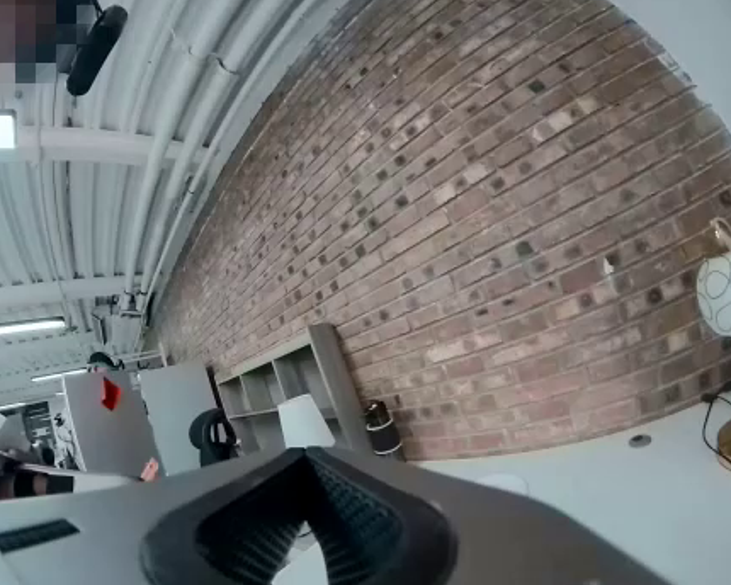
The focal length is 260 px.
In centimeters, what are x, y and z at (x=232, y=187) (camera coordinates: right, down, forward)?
(-78.5, -66.7, 139.9)

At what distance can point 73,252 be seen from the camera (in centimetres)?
157.2

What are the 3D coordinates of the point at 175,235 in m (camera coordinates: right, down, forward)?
(-1.605, -0.545, 1.840)

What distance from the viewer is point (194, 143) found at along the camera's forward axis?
1.156 metres

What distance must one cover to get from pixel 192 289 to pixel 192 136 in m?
1.219

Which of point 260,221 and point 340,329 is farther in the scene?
point 260,221

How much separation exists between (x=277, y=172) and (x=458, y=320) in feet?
3.360

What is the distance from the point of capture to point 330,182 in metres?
0.978

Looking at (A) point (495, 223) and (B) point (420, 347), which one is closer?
(A) point (495, 223)

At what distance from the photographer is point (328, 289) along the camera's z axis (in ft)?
3.297

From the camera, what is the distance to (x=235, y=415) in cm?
118.1

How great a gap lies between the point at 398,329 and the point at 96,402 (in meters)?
1.606

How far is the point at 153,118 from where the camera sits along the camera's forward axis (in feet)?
3.877

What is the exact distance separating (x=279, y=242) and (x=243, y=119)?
839mm

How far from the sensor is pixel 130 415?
100.3 centimetres

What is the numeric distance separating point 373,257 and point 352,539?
0.851m

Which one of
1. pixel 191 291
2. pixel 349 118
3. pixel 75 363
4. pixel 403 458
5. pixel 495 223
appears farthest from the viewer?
pixel 75 363

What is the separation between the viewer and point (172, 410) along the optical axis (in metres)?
1.275

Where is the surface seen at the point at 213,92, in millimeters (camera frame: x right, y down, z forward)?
(-684, -1028, 979)

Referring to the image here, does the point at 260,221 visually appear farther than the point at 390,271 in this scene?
Yes

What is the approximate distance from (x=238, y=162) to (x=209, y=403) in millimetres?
1647

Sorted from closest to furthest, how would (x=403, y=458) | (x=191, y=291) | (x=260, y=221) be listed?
1. (x=403, y=458)
2. (x=260, y=221)
3. (x=191, y=291)

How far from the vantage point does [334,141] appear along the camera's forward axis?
0.959 m
